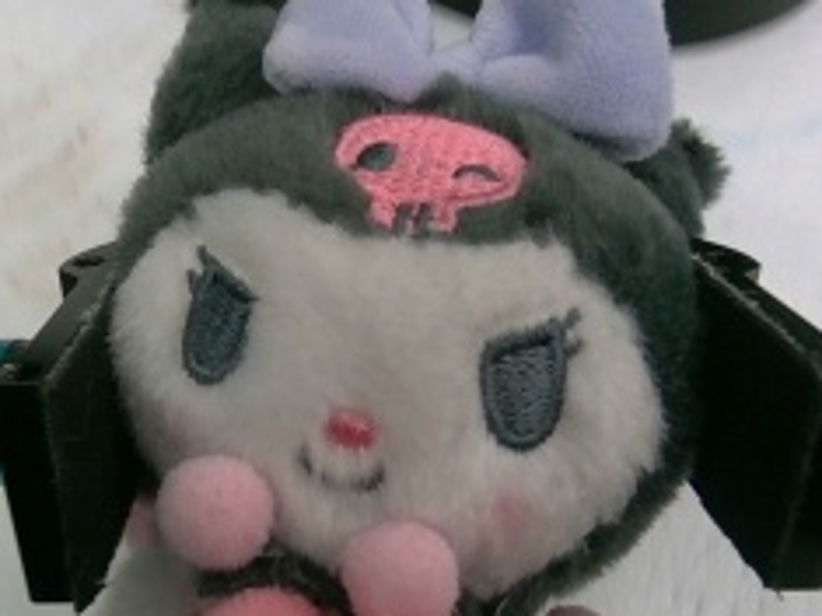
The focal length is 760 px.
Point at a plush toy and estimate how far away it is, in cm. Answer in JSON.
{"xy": [404, 337], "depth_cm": 7.3}
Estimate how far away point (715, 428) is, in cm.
9.2
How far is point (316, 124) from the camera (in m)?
0.08
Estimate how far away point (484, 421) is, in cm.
7.4
